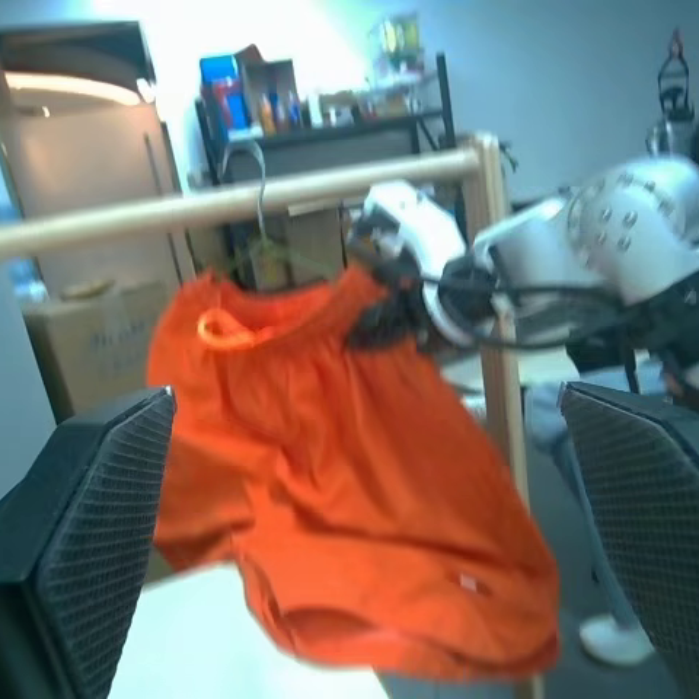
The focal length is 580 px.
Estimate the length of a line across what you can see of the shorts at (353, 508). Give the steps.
Actual size: about 27.2 cm
Edges: (342, 275), (362, 667)
Apparent size = sqrt((362 - 342)^2 + (667 - 275)^2) = 393 px
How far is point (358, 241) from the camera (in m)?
0.415
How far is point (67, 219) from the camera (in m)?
0.468
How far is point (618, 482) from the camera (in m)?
0.087
